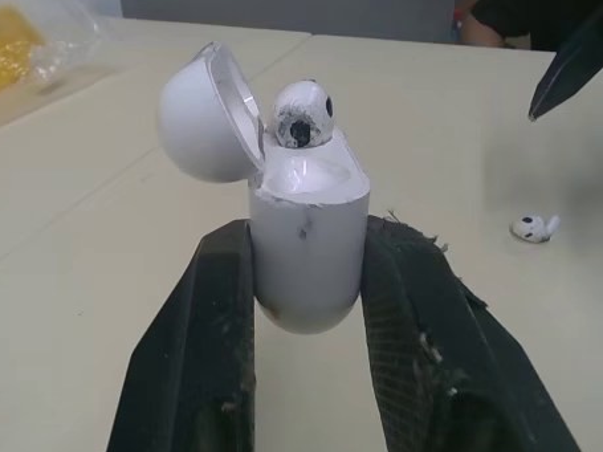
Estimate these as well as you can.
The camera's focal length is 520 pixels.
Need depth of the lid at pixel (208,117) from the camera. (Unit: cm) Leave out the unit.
7.9
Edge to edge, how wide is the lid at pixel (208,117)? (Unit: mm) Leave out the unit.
17
